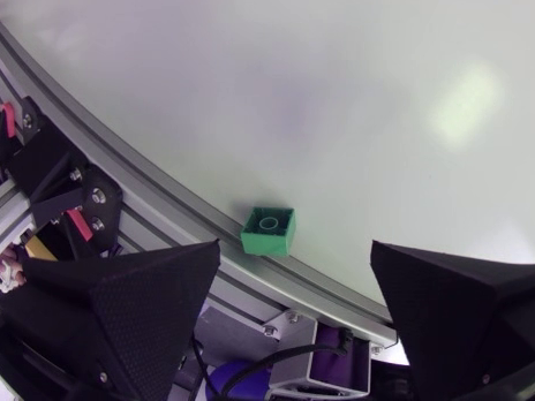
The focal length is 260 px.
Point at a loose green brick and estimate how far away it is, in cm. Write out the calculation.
Position in the image: (269, 231)
Edge pixels: (242, 230), (293, 233)
Apparent span = √((293 − 242)² + (233 − 230)²) = 51 px
Physical span ≈ 3.5 cm
Distance = focal length × physical span ÷ apparent span = 260 × 3.5 ÷ 51 = 17.8 cm
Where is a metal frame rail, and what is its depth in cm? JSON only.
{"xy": [171, 235], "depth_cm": 17.1}
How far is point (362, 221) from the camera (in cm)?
18.7
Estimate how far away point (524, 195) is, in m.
0.15
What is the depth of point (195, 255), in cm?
8.2
